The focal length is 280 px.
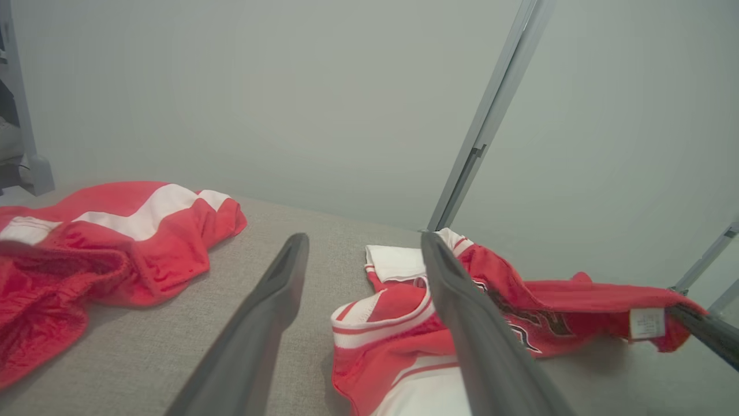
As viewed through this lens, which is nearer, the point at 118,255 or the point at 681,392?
the point at 118,255

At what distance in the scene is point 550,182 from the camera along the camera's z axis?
76.9 centimetres

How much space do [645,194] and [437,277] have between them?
107.0 centimetres

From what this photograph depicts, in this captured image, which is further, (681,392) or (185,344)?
(681,392)

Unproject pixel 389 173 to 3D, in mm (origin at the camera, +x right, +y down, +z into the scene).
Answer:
(48, -118, 708)

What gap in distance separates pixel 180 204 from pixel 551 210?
0.886m

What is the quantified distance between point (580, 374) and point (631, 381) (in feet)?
0.222

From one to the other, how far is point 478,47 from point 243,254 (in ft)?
2.050

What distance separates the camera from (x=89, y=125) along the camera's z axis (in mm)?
573

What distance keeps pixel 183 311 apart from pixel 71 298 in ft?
0.227

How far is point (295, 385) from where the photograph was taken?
19.5 cm

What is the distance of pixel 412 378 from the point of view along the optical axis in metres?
0.222

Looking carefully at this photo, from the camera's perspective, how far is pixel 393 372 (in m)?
0.197

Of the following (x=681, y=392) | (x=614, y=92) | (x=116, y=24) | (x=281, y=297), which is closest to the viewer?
(x=281, y=297)

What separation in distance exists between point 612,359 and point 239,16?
30.71 inches

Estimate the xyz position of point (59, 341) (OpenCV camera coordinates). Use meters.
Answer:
(-0.200, 0.077, 0.170)

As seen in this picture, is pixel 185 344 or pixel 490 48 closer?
pixel 185 344

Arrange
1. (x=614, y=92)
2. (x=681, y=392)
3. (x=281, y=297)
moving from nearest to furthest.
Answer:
(x=281, y=297) < (x=681, y=392) < (x=614, y=92)

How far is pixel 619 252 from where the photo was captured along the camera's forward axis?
2.958 feet

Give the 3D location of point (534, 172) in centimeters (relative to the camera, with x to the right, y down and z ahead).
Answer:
(43.8, -13.0, 75.3)

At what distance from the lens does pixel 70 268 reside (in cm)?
18.5

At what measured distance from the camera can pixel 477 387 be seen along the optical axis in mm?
60

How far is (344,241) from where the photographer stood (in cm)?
38.0
